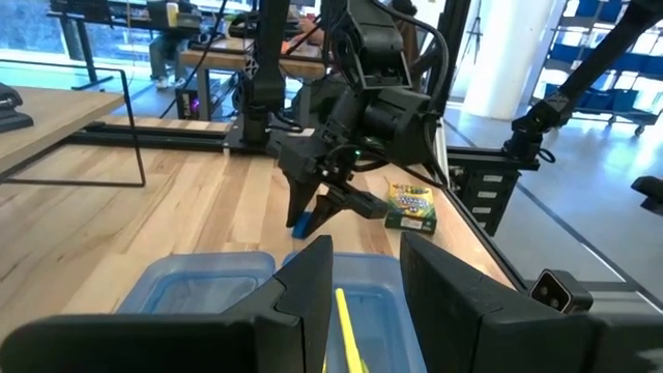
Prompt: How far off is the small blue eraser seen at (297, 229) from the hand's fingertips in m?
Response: 0.364

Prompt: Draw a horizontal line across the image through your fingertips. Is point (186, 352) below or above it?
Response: below

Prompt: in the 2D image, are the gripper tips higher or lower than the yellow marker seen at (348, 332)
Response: higher

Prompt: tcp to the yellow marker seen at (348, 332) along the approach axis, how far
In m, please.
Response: 0.160

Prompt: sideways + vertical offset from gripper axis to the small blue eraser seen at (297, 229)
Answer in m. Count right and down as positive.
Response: (-0.063, 0.155)

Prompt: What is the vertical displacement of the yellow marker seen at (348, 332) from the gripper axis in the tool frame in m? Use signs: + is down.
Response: 0.183

